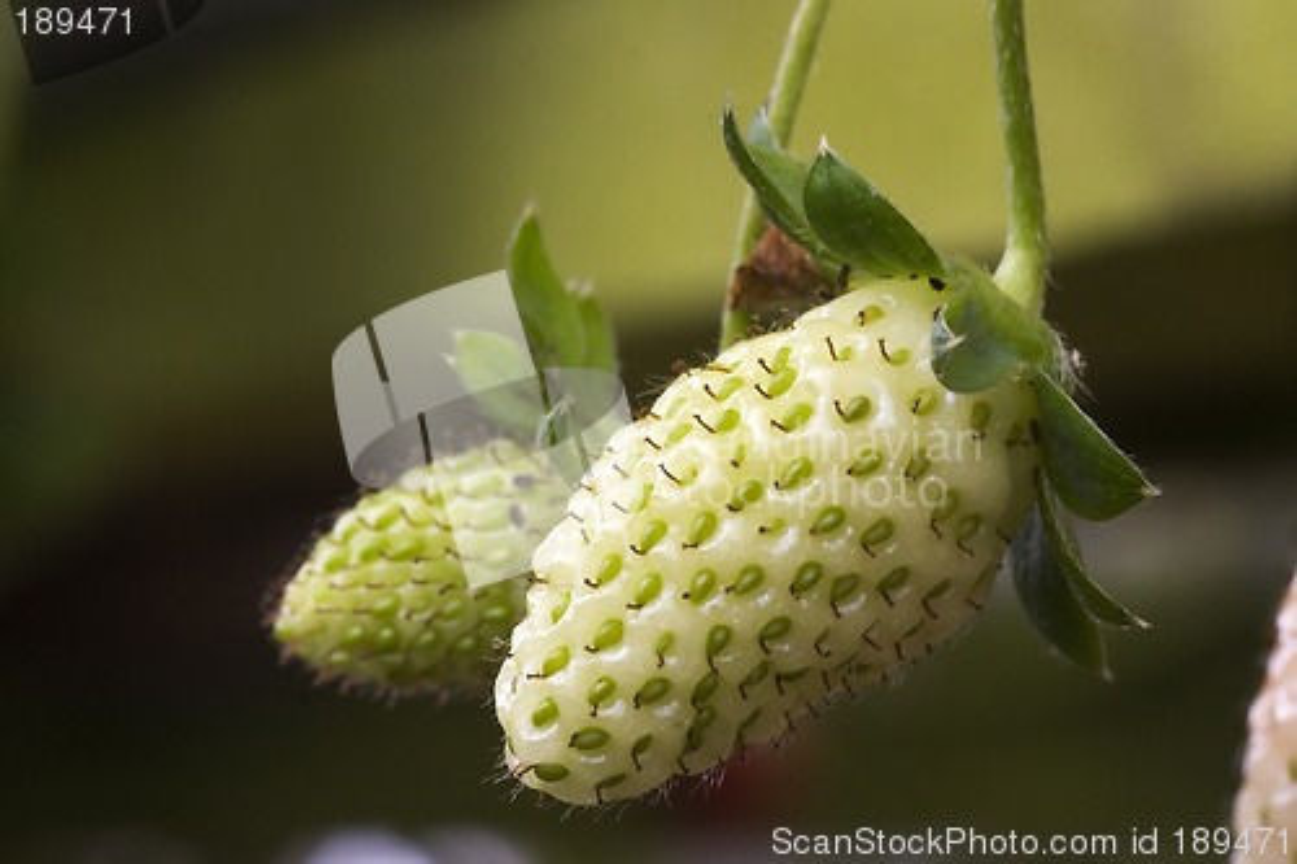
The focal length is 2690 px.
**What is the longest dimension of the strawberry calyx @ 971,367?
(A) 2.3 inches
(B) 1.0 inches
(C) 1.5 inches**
B

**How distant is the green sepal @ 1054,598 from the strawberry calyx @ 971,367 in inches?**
0.6 inches.

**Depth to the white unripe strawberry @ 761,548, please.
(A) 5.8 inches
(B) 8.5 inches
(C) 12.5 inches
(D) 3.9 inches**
D

